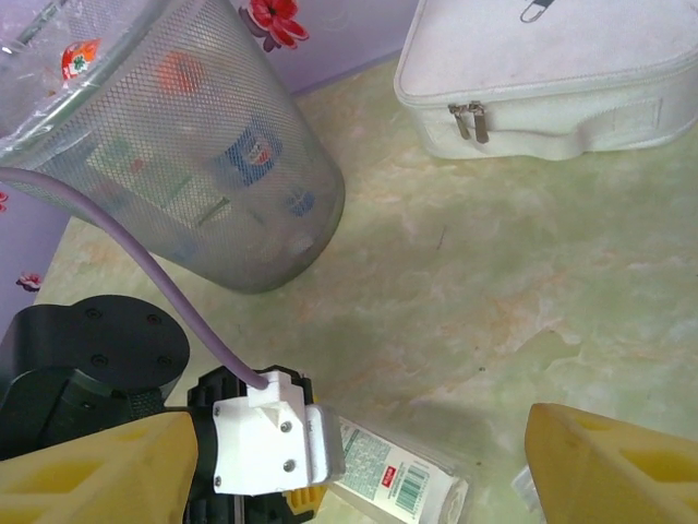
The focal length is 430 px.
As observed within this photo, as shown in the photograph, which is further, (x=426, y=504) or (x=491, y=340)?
(x=491, y=340)

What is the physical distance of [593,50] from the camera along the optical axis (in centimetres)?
32.4

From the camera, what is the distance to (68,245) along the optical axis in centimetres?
78.3

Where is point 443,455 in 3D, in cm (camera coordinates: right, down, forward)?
(7.1, 15.1, 33.1)

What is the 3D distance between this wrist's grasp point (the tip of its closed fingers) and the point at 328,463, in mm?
150

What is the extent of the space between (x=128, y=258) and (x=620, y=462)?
2.366 feet

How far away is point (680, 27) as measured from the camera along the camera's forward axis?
29.6 centimetres

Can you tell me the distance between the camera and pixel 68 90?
0.263 m

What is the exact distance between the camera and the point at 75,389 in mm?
166

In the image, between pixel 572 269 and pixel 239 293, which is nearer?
pixel 572 269

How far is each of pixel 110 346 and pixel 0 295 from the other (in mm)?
800

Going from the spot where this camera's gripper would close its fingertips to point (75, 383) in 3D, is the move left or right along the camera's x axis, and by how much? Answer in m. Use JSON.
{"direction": "left", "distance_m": 0.110}

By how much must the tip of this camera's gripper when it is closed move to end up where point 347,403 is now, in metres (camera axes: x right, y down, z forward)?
(-0.006, 0.092, 0.295)

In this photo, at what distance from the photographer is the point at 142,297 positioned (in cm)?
60.4

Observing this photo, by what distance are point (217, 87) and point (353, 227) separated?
212 millimetres

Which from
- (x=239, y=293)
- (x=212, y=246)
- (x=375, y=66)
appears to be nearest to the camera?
(x=212, y=246)

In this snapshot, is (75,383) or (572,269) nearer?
(75,383)

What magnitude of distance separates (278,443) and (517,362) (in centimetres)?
20.4

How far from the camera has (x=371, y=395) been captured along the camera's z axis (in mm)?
380

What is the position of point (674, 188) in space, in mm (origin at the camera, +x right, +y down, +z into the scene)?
(261, -60, 340)

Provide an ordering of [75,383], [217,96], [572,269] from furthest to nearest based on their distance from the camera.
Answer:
[572,269] → [217,96] → [75,383]

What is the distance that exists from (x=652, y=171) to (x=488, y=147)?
13.7 cm

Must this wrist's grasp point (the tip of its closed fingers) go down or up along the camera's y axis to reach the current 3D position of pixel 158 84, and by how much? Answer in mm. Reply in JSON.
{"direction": "up", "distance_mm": 158}

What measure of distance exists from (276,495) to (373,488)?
63 mm

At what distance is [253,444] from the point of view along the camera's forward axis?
0.232 meters

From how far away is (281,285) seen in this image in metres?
0.489

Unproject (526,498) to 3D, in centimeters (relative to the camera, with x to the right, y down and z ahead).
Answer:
(12.1, 16.4, 29.3)
